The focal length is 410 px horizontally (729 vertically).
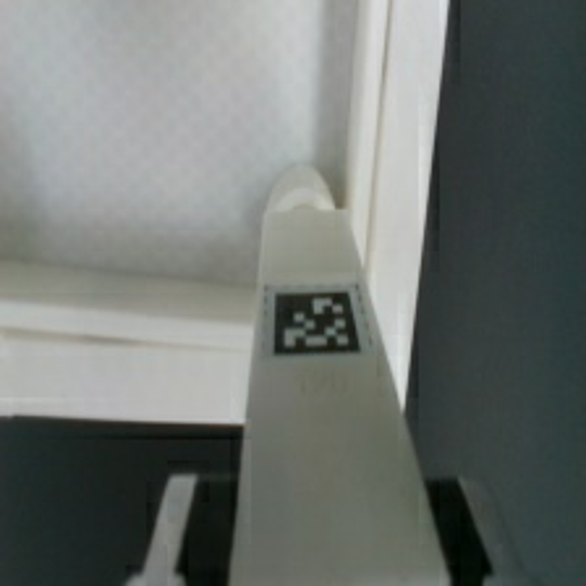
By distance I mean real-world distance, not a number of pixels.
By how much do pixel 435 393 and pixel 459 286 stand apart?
35mm

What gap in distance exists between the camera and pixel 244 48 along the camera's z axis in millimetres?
179

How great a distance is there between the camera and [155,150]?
186 mm

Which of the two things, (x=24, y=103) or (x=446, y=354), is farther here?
(x=446, y=354)

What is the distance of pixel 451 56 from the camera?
0.603 feet

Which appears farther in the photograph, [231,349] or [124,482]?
[124,482]

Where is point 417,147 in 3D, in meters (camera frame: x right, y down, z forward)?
(0.047, -0.031, 0.162)

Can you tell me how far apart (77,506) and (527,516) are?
0.826 ft

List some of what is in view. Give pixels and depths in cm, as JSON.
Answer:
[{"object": "tabletop", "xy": [158, 158], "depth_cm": 18.7}]

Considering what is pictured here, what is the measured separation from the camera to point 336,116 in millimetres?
186

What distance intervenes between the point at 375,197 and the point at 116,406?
4.70 inches

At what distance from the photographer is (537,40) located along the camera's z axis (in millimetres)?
184

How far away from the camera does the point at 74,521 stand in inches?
8.89

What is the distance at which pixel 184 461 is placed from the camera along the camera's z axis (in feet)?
0.72

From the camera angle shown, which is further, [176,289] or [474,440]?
[474,440]

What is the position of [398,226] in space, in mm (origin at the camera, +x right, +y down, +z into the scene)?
(41, -14, 168)

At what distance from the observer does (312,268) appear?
0.11 m

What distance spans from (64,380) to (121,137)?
64mm
